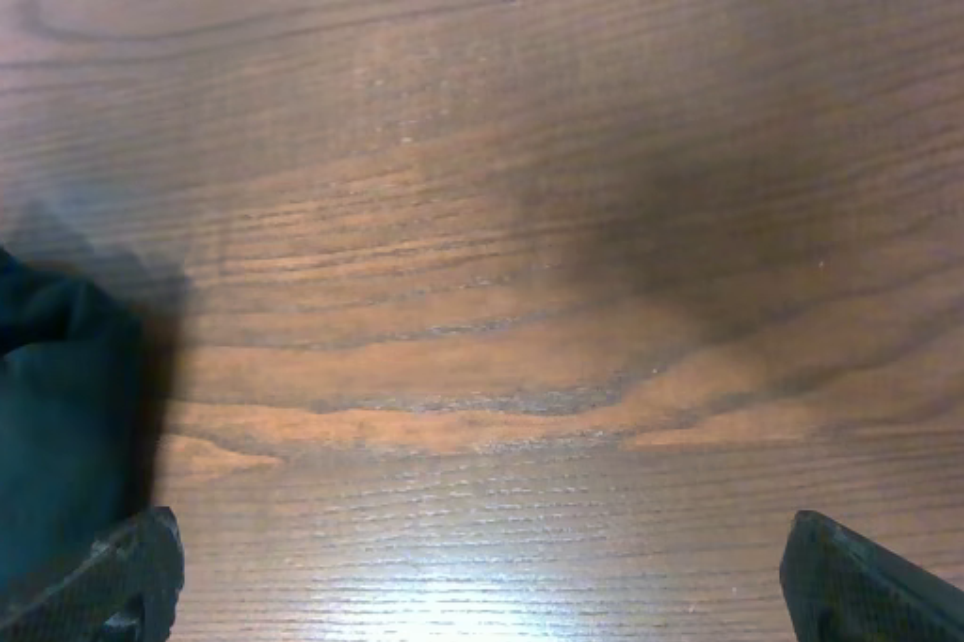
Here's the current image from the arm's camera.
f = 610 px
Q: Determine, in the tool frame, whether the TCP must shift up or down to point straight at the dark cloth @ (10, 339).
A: down
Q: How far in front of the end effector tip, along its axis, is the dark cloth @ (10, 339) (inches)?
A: 6.1 inches
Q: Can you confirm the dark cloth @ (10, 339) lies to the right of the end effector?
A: no
